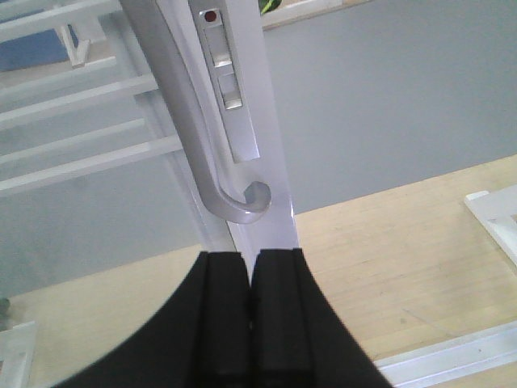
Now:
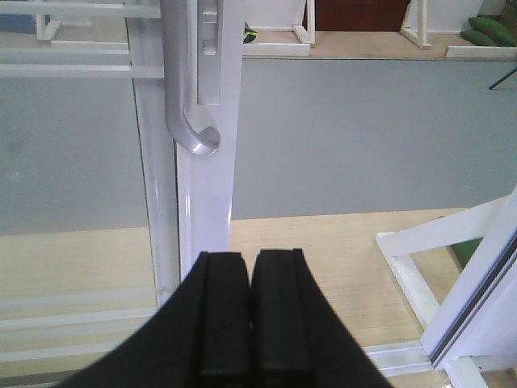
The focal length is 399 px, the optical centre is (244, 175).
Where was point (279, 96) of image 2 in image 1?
[320, 61]
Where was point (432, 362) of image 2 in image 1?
out of view
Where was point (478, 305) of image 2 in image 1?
out of view
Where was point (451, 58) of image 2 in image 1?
out of view
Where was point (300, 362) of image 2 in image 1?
on the gripper
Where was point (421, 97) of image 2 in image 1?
[482, 19]
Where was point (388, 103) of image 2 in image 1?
[446, 36]
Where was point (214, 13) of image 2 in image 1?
[228, 62]
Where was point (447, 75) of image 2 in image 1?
out of view
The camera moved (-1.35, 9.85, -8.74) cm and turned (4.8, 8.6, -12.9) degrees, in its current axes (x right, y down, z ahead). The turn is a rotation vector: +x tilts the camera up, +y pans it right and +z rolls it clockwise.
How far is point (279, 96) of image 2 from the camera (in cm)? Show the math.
Match in image 1: (320, 61)
Lens distortion: small
With the camera's turn undone = (320, 61) rotated by (-4.8, -8.6, 12.9) degrees = (278, 111)
Parallax in y = 111 − 96 = 15 px
Pixels from centre = 111 − 175 = -64 px
Depth = (focal length × move down − pixels from centre × move ahead) ÷ parallax = (399 × 9.85 − (-64) × (-8.74)) ÷ 15 = (3930.15 − 559.36) ÷ 15 = 3370.79 ÷ 15 = 224.7 cm
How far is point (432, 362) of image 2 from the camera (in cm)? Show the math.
Match in image 1: out of view, so can't triangulate
Estimated depth ≈ 105.5 cm
